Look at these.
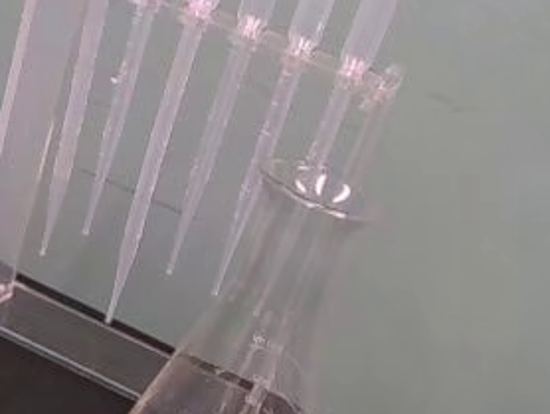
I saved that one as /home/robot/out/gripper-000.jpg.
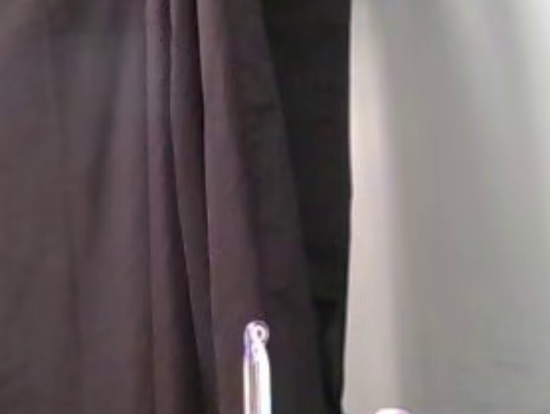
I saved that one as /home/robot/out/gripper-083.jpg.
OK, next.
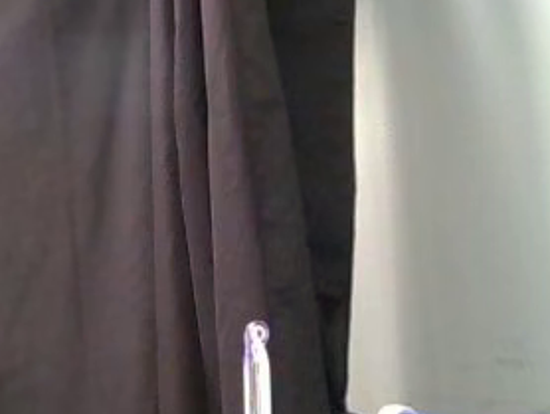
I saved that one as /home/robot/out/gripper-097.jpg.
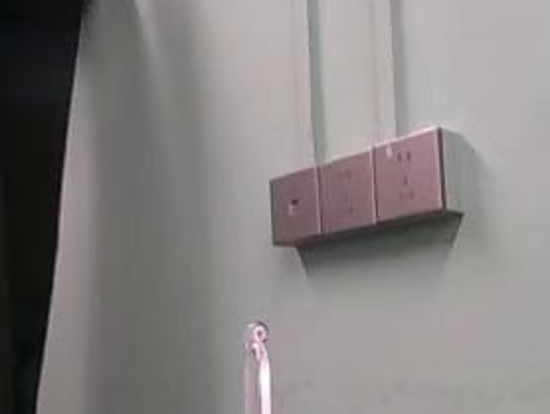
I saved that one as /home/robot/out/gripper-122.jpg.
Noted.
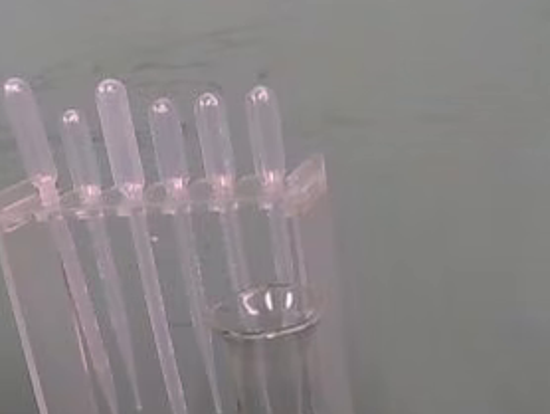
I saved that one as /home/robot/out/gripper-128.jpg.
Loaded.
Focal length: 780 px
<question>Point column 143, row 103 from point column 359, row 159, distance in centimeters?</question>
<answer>19.6 centimeters</answer>
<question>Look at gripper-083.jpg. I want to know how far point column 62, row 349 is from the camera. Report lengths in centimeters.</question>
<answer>114.6 centimeters</answer>
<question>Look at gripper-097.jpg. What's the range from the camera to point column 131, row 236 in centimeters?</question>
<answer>115.8 centimeters</answer>
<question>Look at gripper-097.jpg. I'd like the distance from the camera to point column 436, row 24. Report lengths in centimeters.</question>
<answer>117.0 centimeters</answer>
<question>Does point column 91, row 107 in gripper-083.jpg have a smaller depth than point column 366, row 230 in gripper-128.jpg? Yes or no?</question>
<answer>No</answer>
